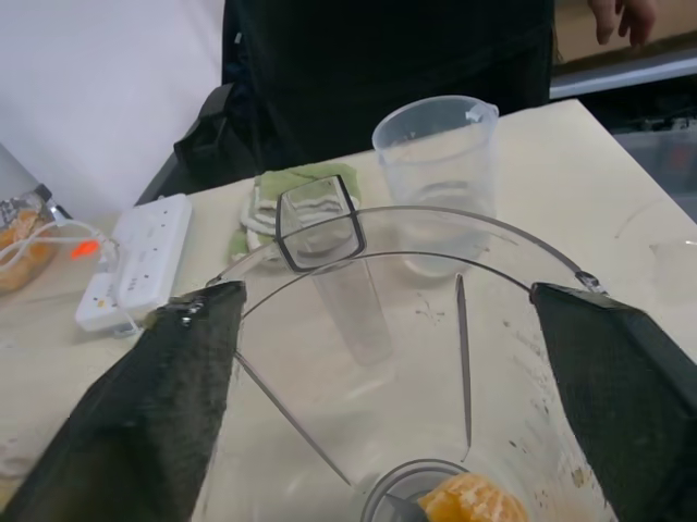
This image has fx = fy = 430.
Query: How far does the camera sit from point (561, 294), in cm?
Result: 8.9
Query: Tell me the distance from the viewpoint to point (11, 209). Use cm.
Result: 53.7
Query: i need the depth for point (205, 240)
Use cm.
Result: 46.9
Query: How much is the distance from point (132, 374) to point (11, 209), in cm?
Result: 62.9
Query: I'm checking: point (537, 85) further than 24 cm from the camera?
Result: Yes
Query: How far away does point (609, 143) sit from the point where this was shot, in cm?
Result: 43.0
